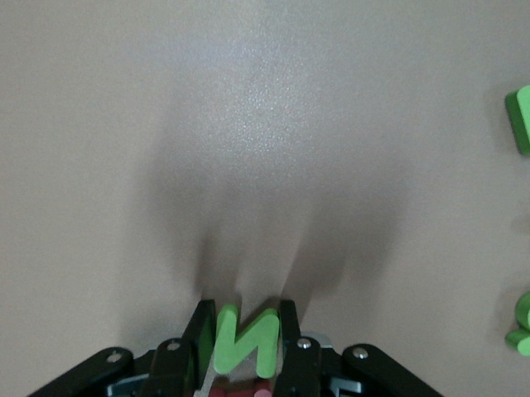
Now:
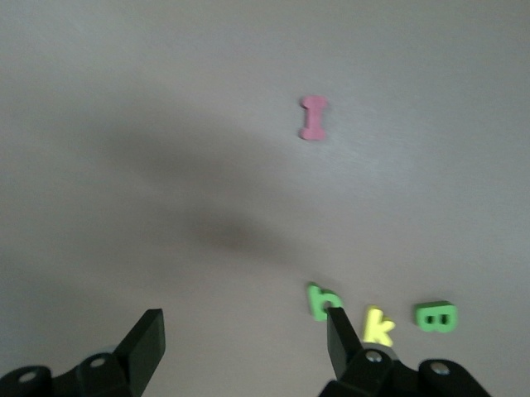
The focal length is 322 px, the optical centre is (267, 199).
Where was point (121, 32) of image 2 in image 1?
out of view
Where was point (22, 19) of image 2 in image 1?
out of view
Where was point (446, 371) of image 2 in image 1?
on the gripper
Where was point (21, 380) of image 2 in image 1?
on the gripper
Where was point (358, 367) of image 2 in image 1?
on the gripper
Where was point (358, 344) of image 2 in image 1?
on the gripper
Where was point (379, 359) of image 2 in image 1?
on the gripper
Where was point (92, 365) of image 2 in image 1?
on the gripper
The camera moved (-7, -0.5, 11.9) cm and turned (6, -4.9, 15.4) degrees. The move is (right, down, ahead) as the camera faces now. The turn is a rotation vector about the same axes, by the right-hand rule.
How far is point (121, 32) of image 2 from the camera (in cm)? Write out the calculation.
Match in image 1: out of view, so can't triangulate
Depth: about 22.1 cm
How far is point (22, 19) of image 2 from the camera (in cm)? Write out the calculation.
Match in image 1: out of view, so can't triangulate
Depth: about 22.3 cm
